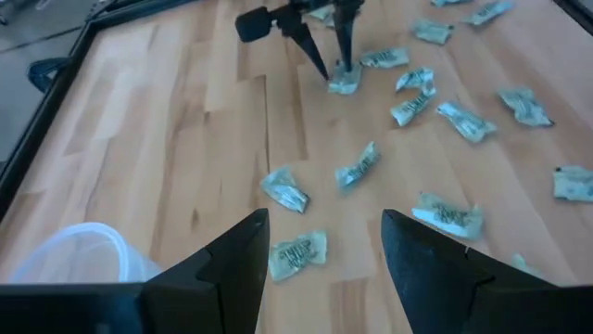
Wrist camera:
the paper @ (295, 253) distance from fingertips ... 16.3 cm
